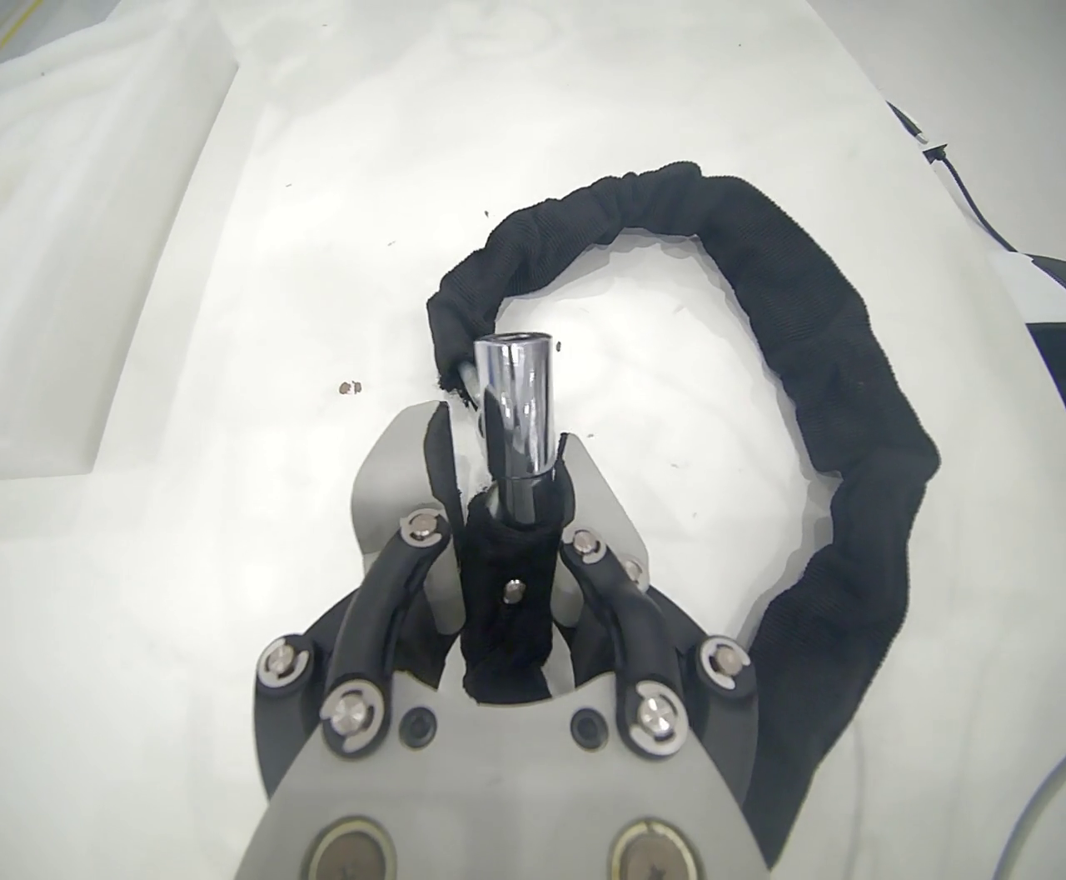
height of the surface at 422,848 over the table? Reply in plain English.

Measured up from the table, the surface at 422,848 is at 76 millimeters.

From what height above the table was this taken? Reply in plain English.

The camera is 136 millimeters above the table.

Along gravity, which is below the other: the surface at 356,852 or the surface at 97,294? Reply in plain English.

Of the surface at 356,852 and the surface at 97,294, the surface at 97,294 is lower.

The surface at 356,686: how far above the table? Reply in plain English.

The surface at 356,686 is 67 millimeters above the table.

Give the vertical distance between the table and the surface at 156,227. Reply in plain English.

Relative to the table, the height of the surface at 156,227 is 0 millimeters.

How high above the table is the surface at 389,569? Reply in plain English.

Measured up from the table, the surface at 389,569 is at 53 millimeters.

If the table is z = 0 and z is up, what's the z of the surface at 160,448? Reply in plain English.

Relative to the table, the height of the surface at 160,448 is 0 millimeters.

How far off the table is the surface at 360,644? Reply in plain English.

Measured up from the table, the surface at 360,644 is at 62 millimeters.

